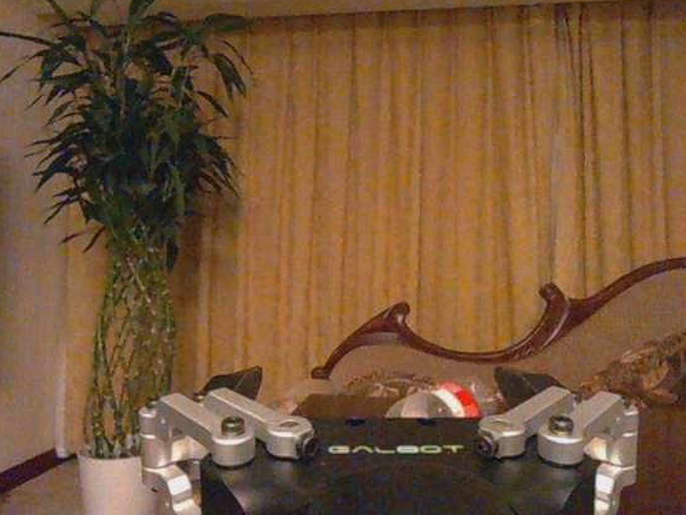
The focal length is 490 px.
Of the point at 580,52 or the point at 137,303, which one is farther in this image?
the point at 580,52

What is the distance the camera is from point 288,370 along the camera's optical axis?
2.46 m

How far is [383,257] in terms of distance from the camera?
2.41m

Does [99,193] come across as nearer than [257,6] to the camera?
Yes

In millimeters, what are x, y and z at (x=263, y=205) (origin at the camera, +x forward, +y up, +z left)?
(2500, 264, 398)

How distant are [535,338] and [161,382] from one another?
1.45m

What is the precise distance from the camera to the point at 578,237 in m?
2.26

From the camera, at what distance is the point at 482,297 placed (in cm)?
234.5

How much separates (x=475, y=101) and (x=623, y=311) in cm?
121.2

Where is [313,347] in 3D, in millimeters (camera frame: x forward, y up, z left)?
(2449, -448, 144)

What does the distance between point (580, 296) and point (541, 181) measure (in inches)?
22.39

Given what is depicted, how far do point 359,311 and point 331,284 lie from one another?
19.2cm

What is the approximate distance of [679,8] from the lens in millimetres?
2284

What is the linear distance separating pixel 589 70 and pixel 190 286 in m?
2.23

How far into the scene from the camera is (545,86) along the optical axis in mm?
2332

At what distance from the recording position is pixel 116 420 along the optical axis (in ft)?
6.17

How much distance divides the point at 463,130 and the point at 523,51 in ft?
1.55

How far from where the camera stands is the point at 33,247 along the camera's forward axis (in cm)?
240.6

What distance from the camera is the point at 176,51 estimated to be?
232.1 centimetres

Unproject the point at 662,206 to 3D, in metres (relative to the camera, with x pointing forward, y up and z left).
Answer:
(2.240, 0.238, -1.493)

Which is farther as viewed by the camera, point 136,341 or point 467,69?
point 467,69
